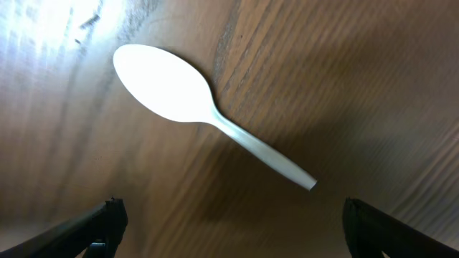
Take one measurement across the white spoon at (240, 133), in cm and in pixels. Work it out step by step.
True size ≈ 17.5 cm
Edge pixels: (115, 51), (315, 183)
Size in the image = sqrt((315 - 115)^2 + (183 - 51)^2) = 240 px
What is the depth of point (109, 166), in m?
0.170
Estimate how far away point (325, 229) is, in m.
0.211
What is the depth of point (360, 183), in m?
0.196
